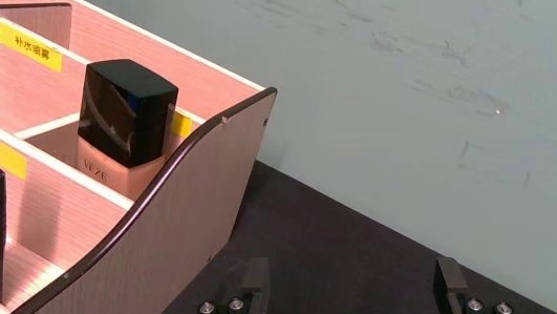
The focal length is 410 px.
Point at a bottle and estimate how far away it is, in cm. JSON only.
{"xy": [129, 102], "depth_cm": 18.8}
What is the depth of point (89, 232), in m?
0.194
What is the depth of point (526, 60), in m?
0.344
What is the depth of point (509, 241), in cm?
40.3
